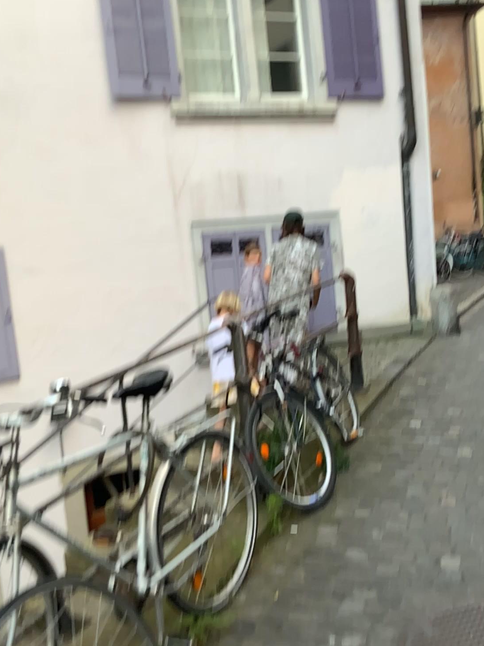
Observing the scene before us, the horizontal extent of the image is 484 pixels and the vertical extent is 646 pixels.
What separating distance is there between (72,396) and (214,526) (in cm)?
110

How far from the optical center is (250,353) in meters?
3.69

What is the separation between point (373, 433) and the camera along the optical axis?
15.6 ft

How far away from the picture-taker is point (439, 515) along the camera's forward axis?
338 centimetres

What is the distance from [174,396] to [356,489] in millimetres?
1588

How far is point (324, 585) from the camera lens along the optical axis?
285 cm

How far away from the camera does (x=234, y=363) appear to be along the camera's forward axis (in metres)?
3.60

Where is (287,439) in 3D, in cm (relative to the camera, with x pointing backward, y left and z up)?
(-386, -25, -64)

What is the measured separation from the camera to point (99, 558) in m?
2.14

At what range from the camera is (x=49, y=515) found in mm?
2116

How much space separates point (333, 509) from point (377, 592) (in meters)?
0.86

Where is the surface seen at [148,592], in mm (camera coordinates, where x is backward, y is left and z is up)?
(-2403, 322, -926)

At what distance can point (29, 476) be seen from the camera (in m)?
2.02

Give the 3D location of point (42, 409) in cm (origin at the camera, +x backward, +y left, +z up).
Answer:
(-194, 55, -24)

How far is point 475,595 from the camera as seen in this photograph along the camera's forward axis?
8.78 feet
